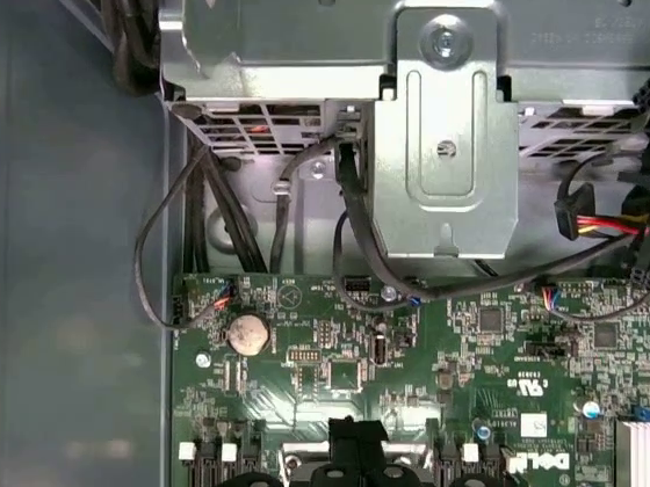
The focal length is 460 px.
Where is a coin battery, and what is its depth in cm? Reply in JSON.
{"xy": [251, 334], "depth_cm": 22.9}
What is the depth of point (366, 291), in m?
0.232
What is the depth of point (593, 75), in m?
0.154
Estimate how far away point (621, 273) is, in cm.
24.5
